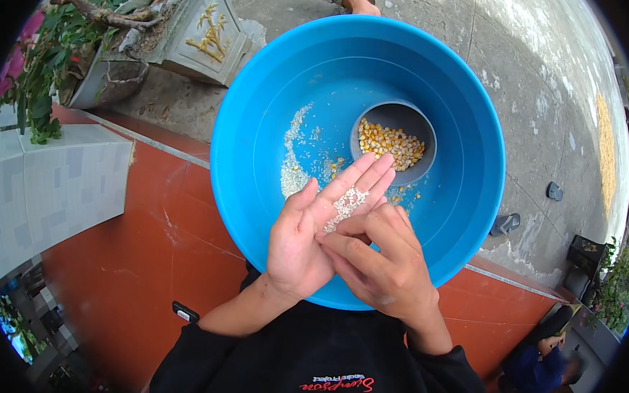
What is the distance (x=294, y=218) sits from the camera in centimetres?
21.6

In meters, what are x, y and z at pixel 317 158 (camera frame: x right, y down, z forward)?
(0.005, -0.066, 0.378)

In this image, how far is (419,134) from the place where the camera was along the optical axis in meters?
0.308

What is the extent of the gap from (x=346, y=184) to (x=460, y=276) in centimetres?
61.7

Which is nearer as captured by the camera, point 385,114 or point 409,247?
point 409,247

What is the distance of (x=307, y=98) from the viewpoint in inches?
13.79

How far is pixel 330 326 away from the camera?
0.912ft

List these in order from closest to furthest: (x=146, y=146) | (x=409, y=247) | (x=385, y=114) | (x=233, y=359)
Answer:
(x=409, y=247) → (x=233, y=359) → (x=385, y=114) → (x=146, y=146)

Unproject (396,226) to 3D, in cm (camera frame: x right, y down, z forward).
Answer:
(7.7, 2.8, 19.7)

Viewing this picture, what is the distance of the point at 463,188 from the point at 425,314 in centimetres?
18.8

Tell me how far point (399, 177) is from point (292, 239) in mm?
221

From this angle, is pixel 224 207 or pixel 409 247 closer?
pixel 409 247

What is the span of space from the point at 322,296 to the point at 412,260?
16.2 cm

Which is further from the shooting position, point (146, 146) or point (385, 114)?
point (146, 146)

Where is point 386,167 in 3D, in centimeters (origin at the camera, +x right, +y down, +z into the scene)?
(8.3, -3.4, 24.2)

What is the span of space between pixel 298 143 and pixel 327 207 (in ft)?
0.582

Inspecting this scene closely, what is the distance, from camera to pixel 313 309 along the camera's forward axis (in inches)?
12.47

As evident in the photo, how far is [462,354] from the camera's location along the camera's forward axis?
25.9cm

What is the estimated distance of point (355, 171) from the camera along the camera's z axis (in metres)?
0.240

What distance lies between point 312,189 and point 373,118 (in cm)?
18.8

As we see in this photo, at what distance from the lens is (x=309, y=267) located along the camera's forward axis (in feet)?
0.759

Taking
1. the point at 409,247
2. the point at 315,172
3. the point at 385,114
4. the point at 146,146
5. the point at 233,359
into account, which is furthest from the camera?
the point at 146,146

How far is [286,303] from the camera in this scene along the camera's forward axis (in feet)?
0.813
